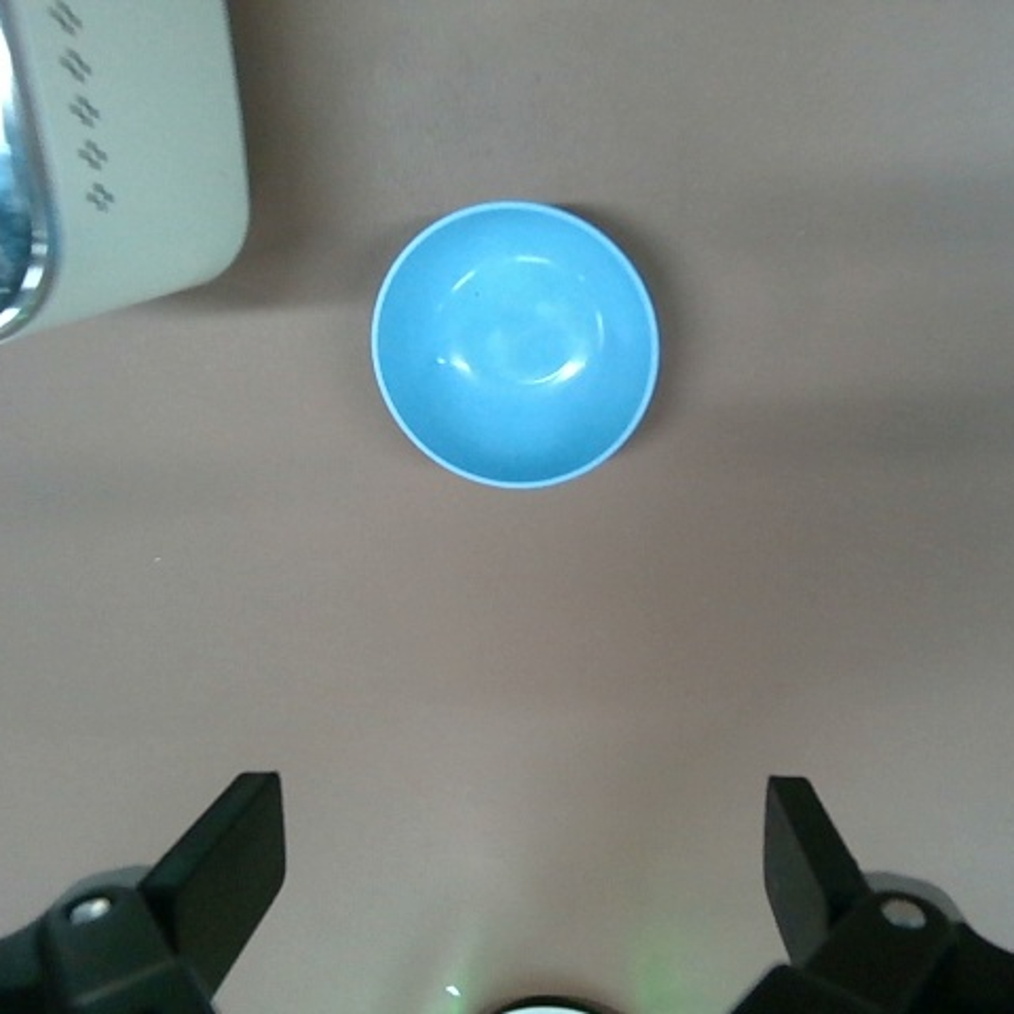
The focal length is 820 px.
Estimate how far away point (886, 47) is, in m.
0.372
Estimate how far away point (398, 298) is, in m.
0.387
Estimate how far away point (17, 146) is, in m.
0.242
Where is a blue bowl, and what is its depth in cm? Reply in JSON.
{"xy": [514, 328], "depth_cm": 42.1}
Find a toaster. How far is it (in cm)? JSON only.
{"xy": [72, 180], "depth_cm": 25.9}
